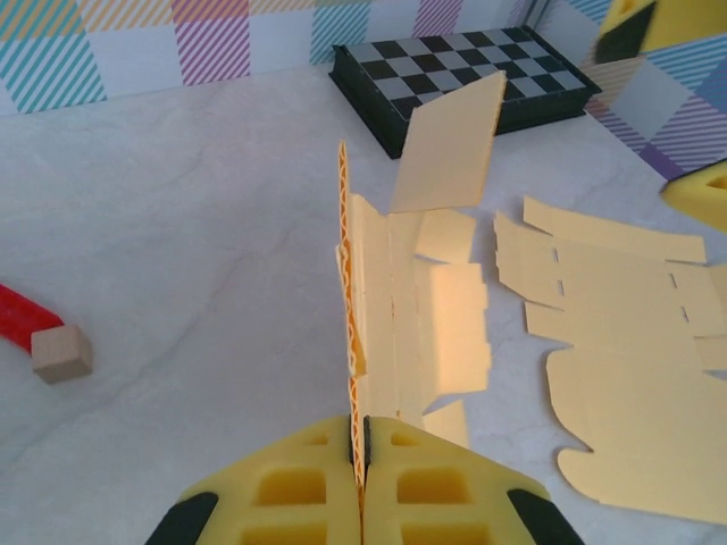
Question: Can you tell how far point x=533, y=157 is from the camera? (in centimeters)
Answer: 59.5 cm from the camera.

Question: If you measured from the camera, would the small wooden block seen at x=60, y=353 or point x=610, y=206 be closer?
Answer: The small wooden block seen at x=60, y=353.

Question: How long would a straight line from point x=533, y=157 to the small wooden block seen at x=60, y=353 be? (in centimeters)
Answer: The distance is about 56.9 cm.

Question: Is point x=100, y=462 in front of point x=611, y=196, as seen from the camera?
Answer: Yes

Question: From this vantage point, how far off is point x=250, y=497? (in centimeters)
Answer: Somewhere near 6.1 cm.

Question: Is point x=308, y=355 nearer than 18 cm to the camera or not?
Answer: No

